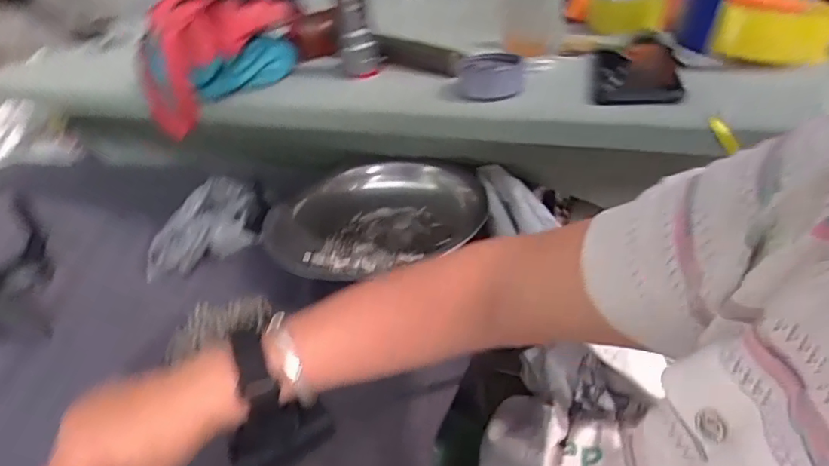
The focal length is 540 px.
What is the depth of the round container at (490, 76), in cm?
57.8
